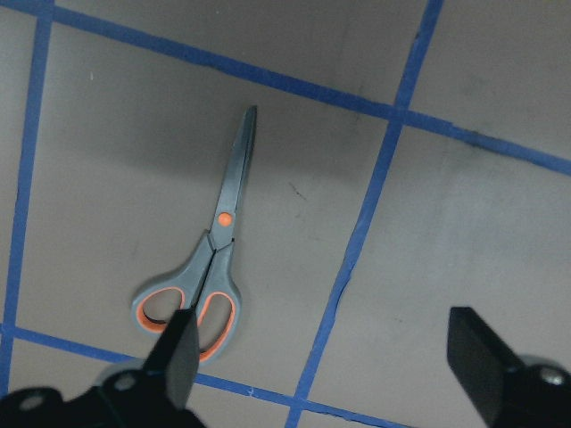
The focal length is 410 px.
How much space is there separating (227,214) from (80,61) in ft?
0.461

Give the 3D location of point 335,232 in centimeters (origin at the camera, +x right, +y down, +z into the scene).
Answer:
(3.3, 1.4, 29.6)

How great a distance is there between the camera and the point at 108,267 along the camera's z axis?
0.986 feet

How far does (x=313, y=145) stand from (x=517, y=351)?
0.730ft

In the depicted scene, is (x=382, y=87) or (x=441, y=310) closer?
(x=382, y=87)

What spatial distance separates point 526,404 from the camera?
9.2 cm

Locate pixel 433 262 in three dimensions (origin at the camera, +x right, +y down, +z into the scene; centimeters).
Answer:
(10.5, 3.6, 30.1)

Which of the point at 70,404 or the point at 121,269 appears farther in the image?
the point at 121,269

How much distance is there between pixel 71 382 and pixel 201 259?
0.145m

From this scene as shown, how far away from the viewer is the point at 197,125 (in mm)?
282

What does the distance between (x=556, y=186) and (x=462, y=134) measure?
0.257 feet

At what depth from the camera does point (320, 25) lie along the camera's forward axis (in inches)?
10.56

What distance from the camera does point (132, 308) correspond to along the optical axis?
303mm

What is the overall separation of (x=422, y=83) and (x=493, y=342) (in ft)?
0.683

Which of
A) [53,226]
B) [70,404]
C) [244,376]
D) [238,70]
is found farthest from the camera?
[244,376]

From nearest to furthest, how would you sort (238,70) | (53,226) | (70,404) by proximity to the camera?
(70,404), (238,70), (53,226)

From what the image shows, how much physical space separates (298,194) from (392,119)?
8.1 centimetres

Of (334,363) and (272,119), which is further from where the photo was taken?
(334,363)

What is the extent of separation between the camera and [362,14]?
0.875 feet

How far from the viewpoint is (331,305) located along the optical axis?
308 mm

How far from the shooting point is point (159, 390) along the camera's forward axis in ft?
0.305

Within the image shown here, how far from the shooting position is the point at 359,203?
0.292 m

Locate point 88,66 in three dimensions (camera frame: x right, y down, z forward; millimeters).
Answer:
(-134, -98, 275)
